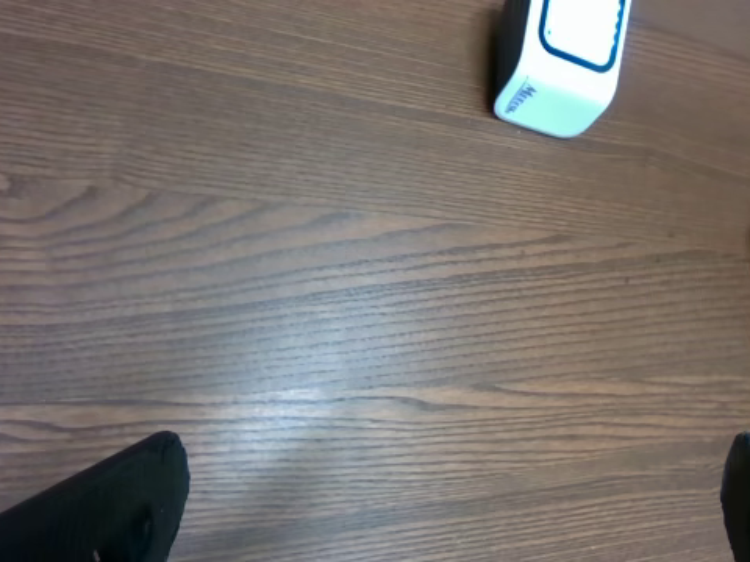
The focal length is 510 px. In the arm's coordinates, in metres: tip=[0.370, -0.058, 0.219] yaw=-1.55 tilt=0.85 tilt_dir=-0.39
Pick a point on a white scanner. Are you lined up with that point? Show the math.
White scanner: at (561, 36)
Where the gripper would land if it went straight down: (282, 446)
Error right in the picture ≈ 0.160 m
Error up in the picture ≈ 0.292 m
Picture right, in the arm's axes = (cos(yaw), sin(yaw)) = (cos(-1.55), sin(-1.55)) = (0.021, -1.000)
Picture up, in the arm's axes = (-sin(yaw), cos(yaw)) = (1.000, 0.021)
Move = error right × picture right + error up × picture up = 0.160 × (0.021, -1.000) + 0.292 × (1.000, 0.021) = (0.295, -0.154) m
New position = tip + move = (0.370, -0.058) + (0.295, -0.154) = (0.665, -0.212) m
Distance to move = √(0.295² + (-0.154)²) = 0.333 m
Lined up (within 0.02 m)? 0.333 ≥ 0.02, so no
